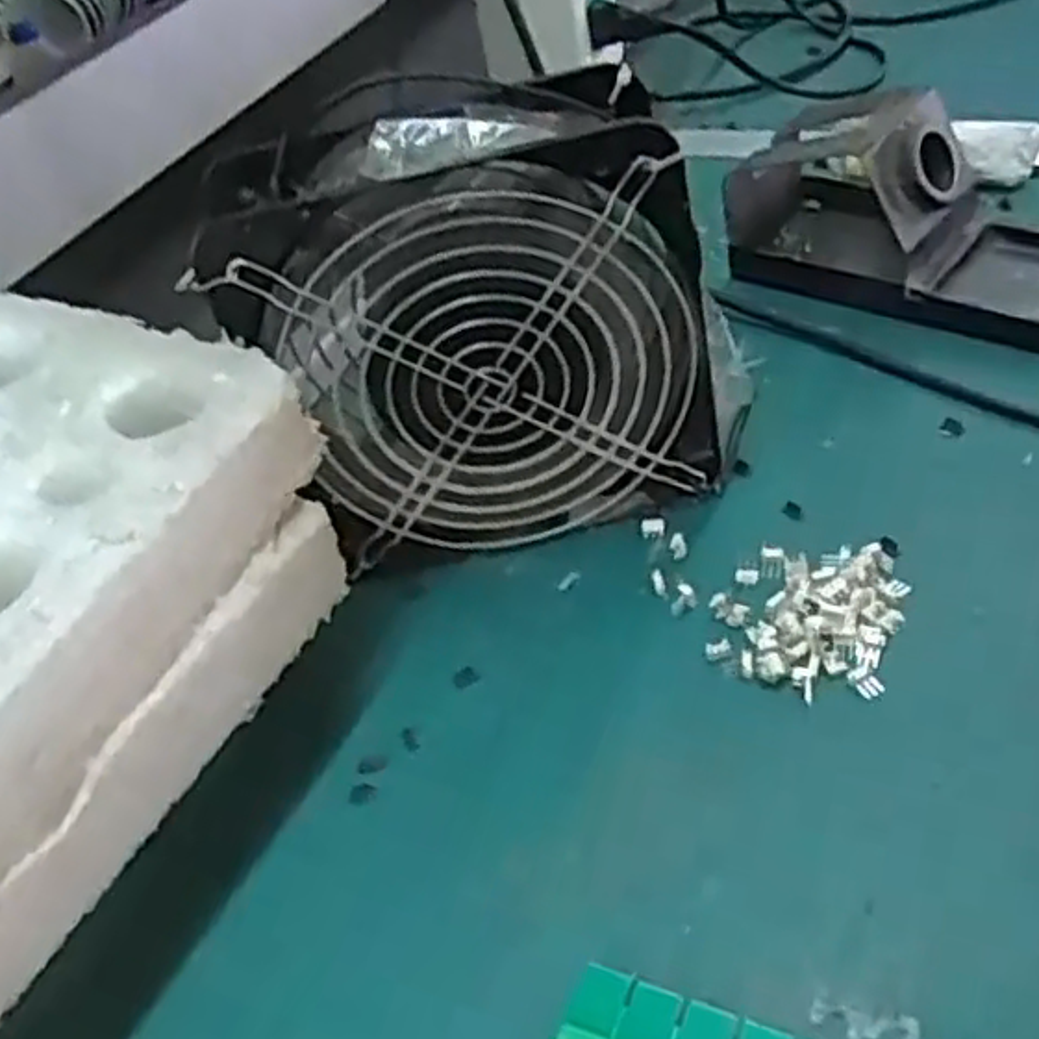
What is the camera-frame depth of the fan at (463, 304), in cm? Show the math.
Edges: (181, 282), (702, 282)
Physical size parallel to the image plane ≈ 18.0 cm
Size in pixels = 702 - 181 = 521 px
Focal length ≈ 1140 px
Depth = focal length · physical size / size in pixels = 1140 · 18.0 / 521 = 39.4 cm
